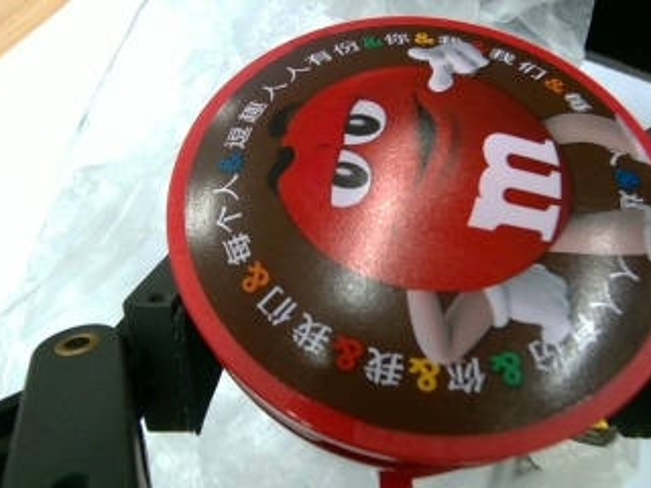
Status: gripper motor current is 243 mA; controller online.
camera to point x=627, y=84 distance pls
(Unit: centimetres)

29.7

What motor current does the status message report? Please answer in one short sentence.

The reported motor current is 243 mA.

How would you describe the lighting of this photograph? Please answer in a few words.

Bright, with an overexposed background

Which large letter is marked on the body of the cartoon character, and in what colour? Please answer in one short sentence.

The character bears a large white letter "m".

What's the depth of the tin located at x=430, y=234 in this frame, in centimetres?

7.2

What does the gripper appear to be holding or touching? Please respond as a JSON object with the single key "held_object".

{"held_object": "round container with a printed lid"}

